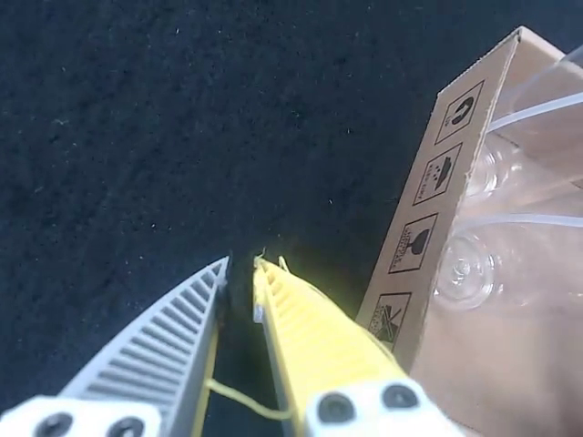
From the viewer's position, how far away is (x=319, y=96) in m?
0.185

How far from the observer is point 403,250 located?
0.158m

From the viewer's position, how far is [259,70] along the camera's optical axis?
180 millimetres

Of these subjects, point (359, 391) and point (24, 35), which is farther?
point (24, 35)

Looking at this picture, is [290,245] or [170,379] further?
[290,245]

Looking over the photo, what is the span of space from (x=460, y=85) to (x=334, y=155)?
6.2 cm

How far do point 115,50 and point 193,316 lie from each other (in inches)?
4.57

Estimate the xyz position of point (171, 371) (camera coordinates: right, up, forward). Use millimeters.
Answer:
(-23, -33, 87)

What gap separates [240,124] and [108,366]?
0.369 ft

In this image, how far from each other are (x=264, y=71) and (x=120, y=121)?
64 mm

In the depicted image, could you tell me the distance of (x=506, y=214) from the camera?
200 mm

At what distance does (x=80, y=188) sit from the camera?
0.497 feet

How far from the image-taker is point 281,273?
4.77 inches

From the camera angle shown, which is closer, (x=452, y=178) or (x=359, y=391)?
(x=359, y=391)

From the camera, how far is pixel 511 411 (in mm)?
182

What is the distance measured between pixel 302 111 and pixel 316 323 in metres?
0.109

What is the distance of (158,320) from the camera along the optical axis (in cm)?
10.1

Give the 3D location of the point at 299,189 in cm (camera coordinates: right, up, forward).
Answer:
(0.8, 1.0, 17.4)

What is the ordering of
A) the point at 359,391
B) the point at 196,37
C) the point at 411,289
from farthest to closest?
the point at 196,37, the point at 411,289, the point at 359,391

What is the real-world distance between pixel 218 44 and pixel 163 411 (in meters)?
0.148

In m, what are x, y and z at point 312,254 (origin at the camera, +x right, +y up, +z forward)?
(0.013, -0.017, 0.170)

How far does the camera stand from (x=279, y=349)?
94mm

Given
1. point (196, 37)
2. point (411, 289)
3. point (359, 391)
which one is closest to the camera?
point (359, 391)
